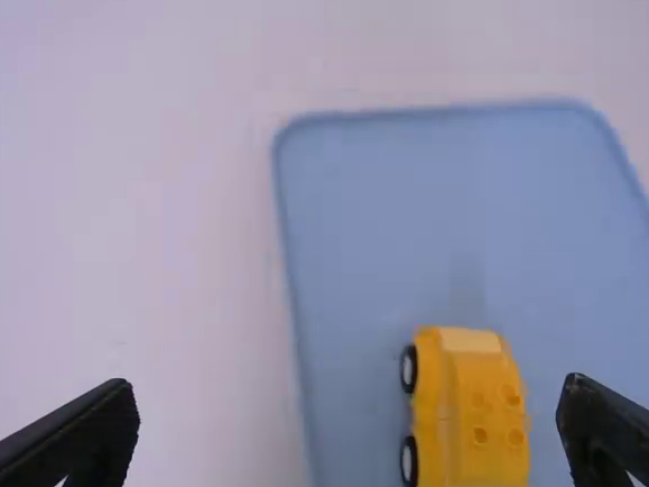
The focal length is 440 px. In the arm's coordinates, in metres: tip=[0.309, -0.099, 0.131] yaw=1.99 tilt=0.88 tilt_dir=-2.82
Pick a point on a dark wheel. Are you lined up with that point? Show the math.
Dark wheel: pixel (407, 453)
Spot straight below the gripper: (315, 423)
Offset right in the picture ~ 0.050 m
Offset up in the picture ~ -0.016 m
Picture right, in the arm's axes = (cos(yaw), sin(yaw)) = (cos(1.99), sin(1.99)) = (-0.407, 0.913)
Picture up, in the arm's axes = (-sin(yaw), cos(yaw)) = (-0.913, -0.407)
Move = offset right * picture right + offset up * picture up = 0.050 * (-0.407, 0.913) + (-0.016) * (-0.913, -0.407) = (-0.006, 0.052) m
New position = tip + move = (0.309, -0.099) + (-0.006, 0.052) = (0.303, -0.047) m
Distance to move = sqrt((-0.006)**2 + 0.052**2) = 0.052 m
Lined up (within 0.02 m)? 0.052 >= 0.02, so no
